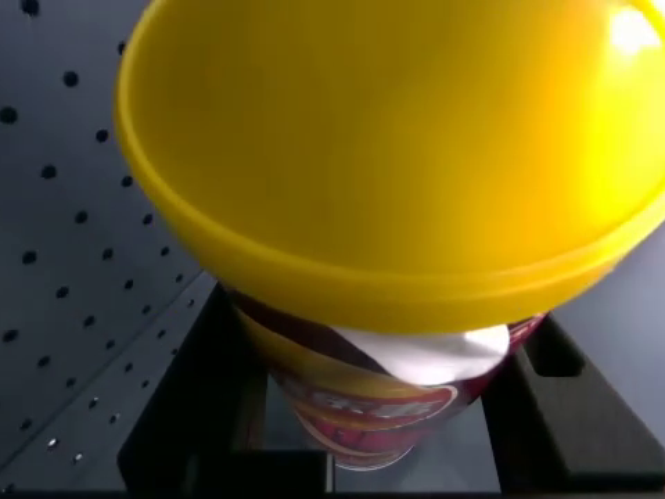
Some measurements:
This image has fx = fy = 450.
Prompt: What is the depth value of point (294, 354)? I need it in cm.
Response: Around 6.6 cm

Prompt: is point (513, 447) closer than 4 cm to the camera
Answer yes or no.
Response: No

Prompt: What is the distance between the camera and point (646, 469)? I need it in cm.
Response: Around 6.1 cm

Prompt: What's the camera depth reading for point (99, 230)? I need it in cm.
Response: Around 20.9 cm

Prompt: Is the gap between the camera and point (58, 121) smaller than 8 cm? Answer yes or no.
Response: No

